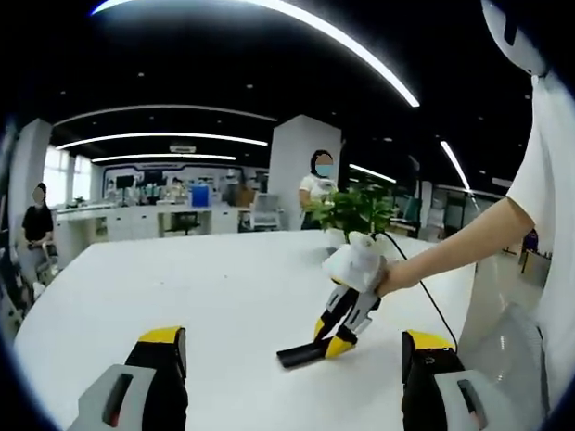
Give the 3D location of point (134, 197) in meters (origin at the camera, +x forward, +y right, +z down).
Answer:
(3.356, -3.402, -0.483)

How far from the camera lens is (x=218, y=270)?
0.607 metres

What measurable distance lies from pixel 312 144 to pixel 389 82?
160.1 cm

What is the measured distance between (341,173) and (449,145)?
7.258 feet

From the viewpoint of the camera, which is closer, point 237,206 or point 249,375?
point 249,375

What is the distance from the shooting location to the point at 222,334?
0.307 metres

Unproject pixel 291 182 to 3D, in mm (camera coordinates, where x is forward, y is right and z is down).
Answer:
(2997, 62, -515)

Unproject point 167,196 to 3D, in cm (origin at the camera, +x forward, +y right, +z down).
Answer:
(371.9, -263.6, -48.2)

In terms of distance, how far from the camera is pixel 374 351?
26.9cm

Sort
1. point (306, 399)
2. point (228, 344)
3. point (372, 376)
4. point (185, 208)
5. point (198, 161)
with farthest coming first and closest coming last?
point (198, 161) → point (185, 208) → point (228, 344) → point (372, 376) → point (306, 399)

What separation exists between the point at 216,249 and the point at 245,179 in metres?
3.959

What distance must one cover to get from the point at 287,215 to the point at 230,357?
9.150 feet

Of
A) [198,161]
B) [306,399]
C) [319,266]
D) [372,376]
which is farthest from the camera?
[198,161]

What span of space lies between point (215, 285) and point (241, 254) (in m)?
0.295

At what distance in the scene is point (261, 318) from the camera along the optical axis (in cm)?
37.5

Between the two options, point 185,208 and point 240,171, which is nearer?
point 185,208

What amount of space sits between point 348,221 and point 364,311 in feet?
1.719

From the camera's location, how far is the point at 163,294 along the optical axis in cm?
40.5

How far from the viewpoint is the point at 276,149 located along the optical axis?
3.365 meters

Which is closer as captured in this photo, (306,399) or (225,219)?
(306,399)

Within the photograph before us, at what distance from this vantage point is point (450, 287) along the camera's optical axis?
1.639 feet

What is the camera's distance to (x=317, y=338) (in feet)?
0.954

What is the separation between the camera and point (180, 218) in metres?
2.989
